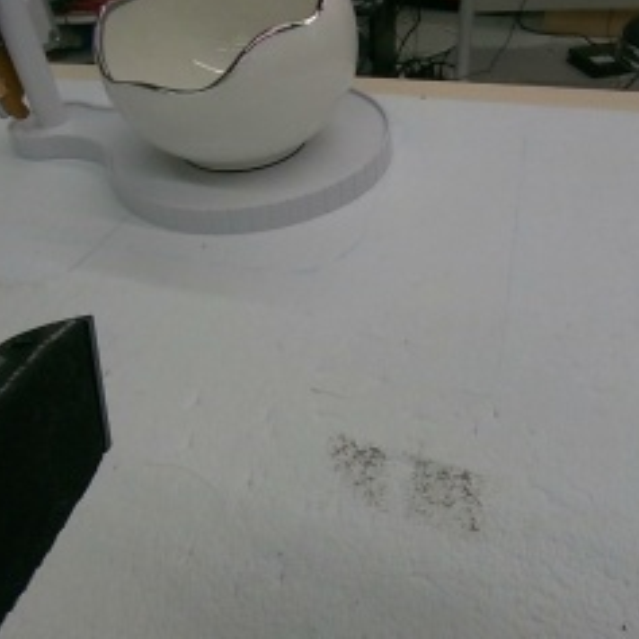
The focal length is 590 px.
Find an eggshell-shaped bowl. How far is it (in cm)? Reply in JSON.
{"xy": [227, 90], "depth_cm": 25.9}
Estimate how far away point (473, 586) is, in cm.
16.3
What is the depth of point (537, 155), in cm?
33.4
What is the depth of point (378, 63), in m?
1.714
